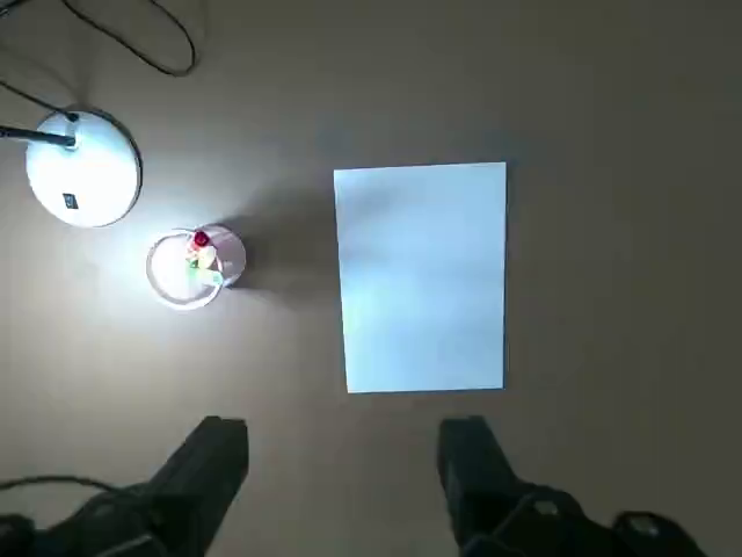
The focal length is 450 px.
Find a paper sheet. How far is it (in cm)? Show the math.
Position in the image: (421, 276)
Opposite edges: (419, 166), (428, 391)
Apparent size = √((428 - 419)² + (391 - 166)²) = 225 px
True size ≈ 29.7 cm
Distance = focal length · true size / apparent size = 450 · 29.7 / 225 = 59.4 cm
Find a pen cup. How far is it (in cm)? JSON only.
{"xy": [194, 267], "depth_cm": 51.0}
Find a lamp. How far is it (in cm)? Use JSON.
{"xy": [80, 168], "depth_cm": 53.1}
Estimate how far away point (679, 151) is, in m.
0.539
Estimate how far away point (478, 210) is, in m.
0.559
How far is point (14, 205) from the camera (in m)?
0.569
